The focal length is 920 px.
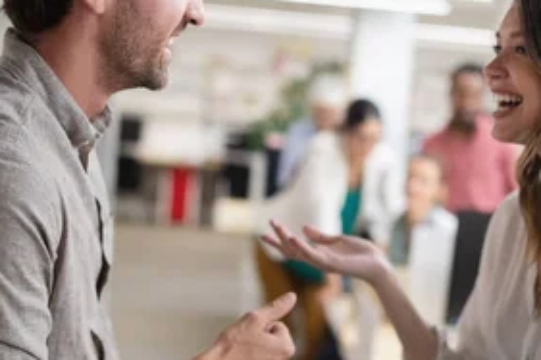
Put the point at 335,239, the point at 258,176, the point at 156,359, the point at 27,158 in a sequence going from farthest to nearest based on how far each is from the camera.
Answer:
the point at 258,176
the point at 156,359
the point at 335,239
the point at 27,158

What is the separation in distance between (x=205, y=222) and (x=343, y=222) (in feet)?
31.2

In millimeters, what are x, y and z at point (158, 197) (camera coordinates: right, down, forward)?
(-1684, 262, 13856)

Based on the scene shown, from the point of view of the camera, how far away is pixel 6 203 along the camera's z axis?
105 cm

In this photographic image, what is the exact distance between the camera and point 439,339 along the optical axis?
5.41 ft

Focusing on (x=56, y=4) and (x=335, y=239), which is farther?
(x=335, y=239)

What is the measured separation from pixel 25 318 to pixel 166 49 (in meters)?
0.44

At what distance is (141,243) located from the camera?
11.5 meters

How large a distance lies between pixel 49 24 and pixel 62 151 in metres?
0.19

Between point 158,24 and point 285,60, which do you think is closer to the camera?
point 158,24

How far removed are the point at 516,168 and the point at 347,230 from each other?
9.42ft

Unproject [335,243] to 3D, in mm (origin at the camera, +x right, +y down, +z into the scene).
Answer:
(123, 119, 1726)

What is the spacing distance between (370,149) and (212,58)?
37.3ft

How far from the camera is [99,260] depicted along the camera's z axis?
4.16ft

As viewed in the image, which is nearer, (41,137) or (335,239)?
(41,137)

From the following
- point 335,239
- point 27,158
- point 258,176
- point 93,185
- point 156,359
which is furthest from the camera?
point 258,176

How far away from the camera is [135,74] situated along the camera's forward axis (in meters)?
1.28

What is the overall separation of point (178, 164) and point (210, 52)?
2.78 metres

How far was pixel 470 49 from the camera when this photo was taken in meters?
15.7

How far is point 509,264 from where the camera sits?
5.21ft

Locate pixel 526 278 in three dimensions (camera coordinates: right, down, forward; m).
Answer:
(0.43, 0.16, 1.53)

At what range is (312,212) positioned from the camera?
14.1ft

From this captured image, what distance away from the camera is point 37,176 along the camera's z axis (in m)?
1.09
